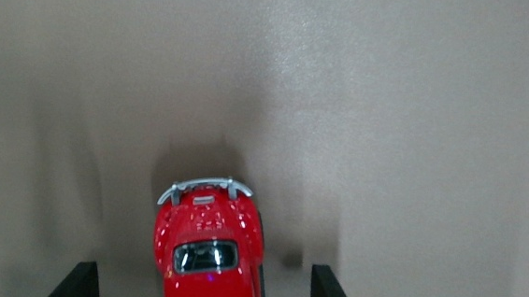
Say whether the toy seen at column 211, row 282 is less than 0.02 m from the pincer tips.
No.
